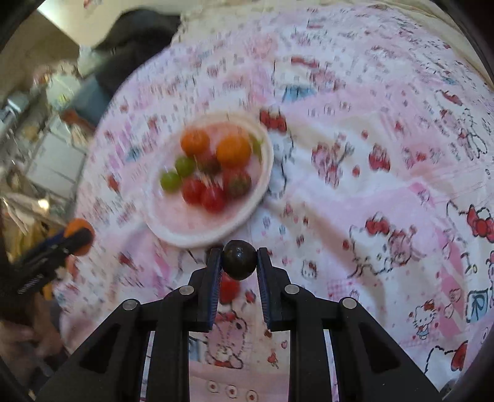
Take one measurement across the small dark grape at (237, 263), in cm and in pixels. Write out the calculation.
Actual size ≈ 2.5 cm
Endpoints: (232, 278), (245, 241)
Apparent size = sqrt((245 - 232)^2 + (278 - 241)^2) = 39 px
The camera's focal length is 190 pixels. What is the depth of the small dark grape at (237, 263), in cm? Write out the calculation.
Depth = focal length * actual size / apparent size = 190 * 2.5 / 39 = 12.2 cm
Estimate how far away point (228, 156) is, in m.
0.219
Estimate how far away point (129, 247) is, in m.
0.249
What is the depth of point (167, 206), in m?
0.260
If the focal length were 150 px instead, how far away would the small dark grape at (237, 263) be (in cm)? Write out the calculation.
Depth = focal length * actual size / apparent size = 150 * 2.5 / 39 = 9.6 cm
